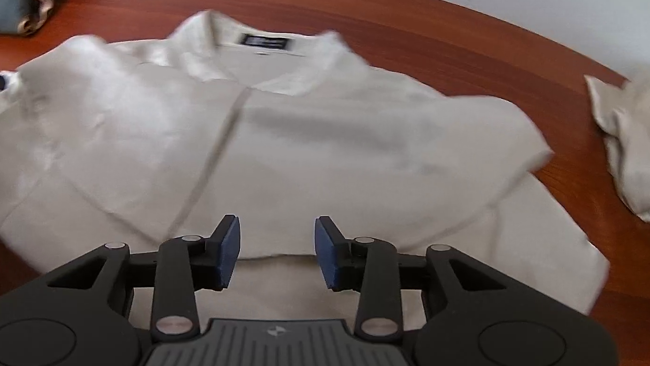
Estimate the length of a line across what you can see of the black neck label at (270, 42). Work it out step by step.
Actual span ~ 5.3 cm
Endpoints: (240, 40), (289, 44)
Span in the image = sqrt((289 - 240)**2 + (44 - 40)**2) = 49 px
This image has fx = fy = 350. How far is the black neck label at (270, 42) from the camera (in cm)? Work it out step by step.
Depth = focal length * actual span / span in the image = 350 * 5.3 / 49 = 37.9 cm
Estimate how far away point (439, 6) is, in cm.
40.6
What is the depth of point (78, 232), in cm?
23.3
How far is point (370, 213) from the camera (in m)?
0.235
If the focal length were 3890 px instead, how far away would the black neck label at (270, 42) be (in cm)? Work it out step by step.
Depth = focal length * actual span / span in the image = 3890 * 5.3 / 49 = 420.8 cm
